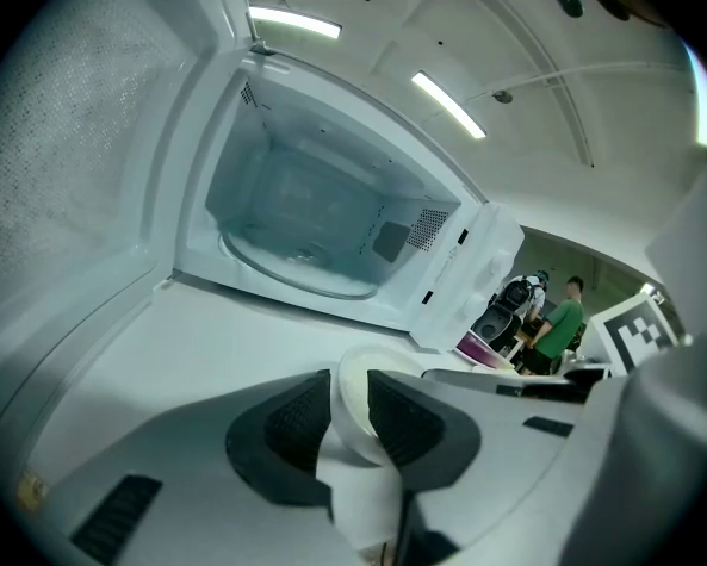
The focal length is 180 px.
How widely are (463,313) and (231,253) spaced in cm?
31.7

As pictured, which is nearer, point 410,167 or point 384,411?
point 384,411

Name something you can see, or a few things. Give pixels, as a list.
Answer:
- glass turntable (298, 260)

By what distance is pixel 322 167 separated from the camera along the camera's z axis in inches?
13.72

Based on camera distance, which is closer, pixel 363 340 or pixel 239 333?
pixel 239 333

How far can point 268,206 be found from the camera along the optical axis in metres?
0.36

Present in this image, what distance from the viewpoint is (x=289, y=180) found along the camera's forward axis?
0.35 meters

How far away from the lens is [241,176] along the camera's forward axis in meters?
0.27

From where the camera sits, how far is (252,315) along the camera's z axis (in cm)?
17.8

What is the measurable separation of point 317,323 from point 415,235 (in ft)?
0.66

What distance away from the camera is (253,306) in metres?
0.19

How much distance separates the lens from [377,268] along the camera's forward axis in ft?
1.14

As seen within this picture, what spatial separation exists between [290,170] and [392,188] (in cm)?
22.5

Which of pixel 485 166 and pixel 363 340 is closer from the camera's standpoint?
pixel 363 340

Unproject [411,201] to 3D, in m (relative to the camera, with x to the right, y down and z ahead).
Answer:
(0.108, -0.150, 0.307)

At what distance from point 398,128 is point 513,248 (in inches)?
9.50

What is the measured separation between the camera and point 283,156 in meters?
0.32

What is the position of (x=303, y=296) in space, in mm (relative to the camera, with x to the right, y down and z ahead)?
(-56, 15, 198)
